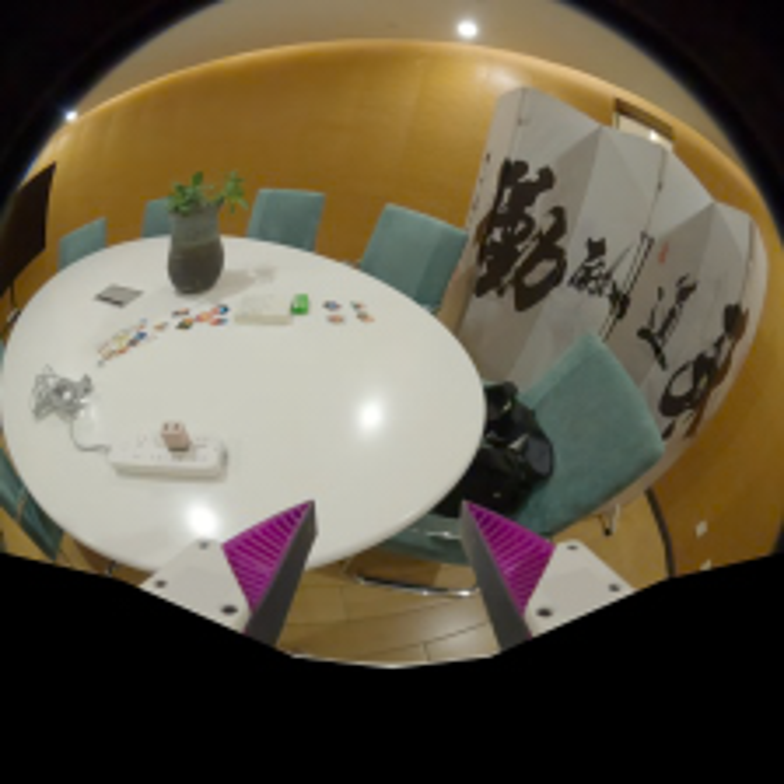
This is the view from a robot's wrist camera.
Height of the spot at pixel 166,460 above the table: 3.1 centimeters
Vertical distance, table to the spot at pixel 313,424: 0.0 centimeters
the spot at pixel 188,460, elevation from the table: 3.1 centimeters
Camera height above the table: 42.3 centimeters
